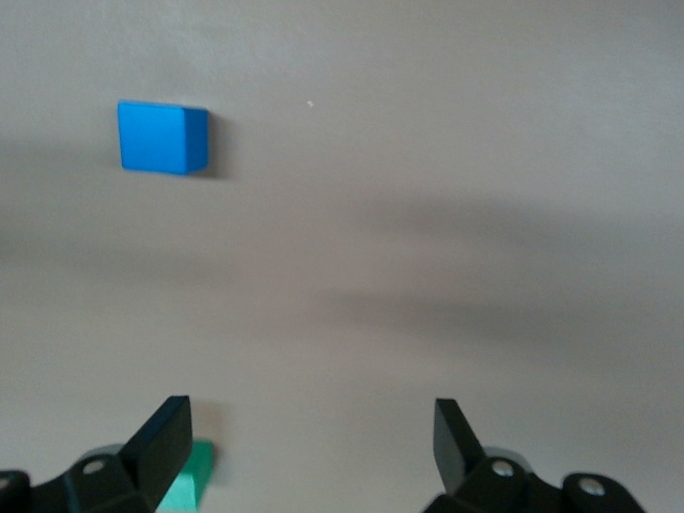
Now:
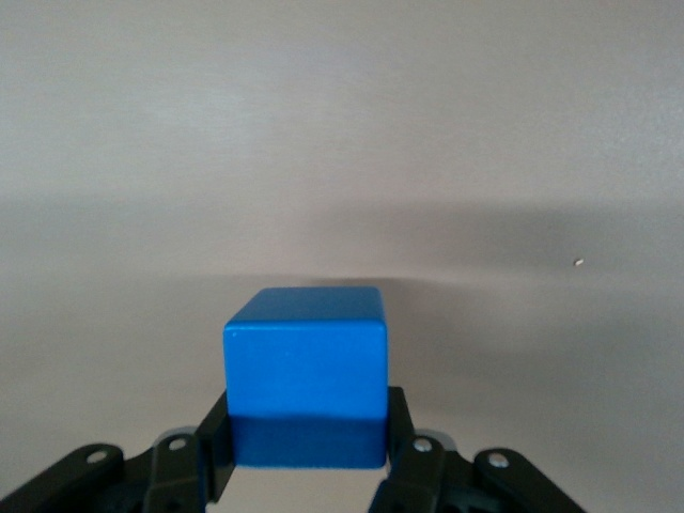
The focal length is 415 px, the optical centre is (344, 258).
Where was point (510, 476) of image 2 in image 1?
on the gripper
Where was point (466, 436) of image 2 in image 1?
[247, 221]
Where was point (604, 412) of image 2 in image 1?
[329, 208]
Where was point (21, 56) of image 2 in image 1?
out of view
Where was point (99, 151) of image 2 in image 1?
out of view
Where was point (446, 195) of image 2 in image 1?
[230, 53]
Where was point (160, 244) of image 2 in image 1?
[40, 69]
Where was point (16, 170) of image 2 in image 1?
out of view
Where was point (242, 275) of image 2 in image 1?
[99, 97]
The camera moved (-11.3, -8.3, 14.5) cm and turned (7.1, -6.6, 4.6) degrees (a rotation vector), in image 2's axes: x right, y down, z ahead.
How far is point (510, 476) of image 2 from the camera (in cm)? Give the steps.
Same point in image 1: it moves with the camera, so can't triangulate
Estimated depth ≈ 10.0 cm
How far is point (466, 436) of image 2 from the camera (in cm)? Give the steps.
Same point in image 1: (247, 221)
Lens distortion: small
Without the rotation = (247, 221) rotated by (-7.1, 6.6, -4.6) degrees = (296, 279)
Disparity in x = 296 - 466 = -170 px
Pixels from centre = 296 - 344 = -48 px
Depth = (focal length * move right - pixels from centre * move ahead) / disparity = (415 * (-11.3) - (-48) * 14.5) / (-170) = (-4689.5 - (-696)) / (-170) = -3993.5 / (-170) = 23.5 cm
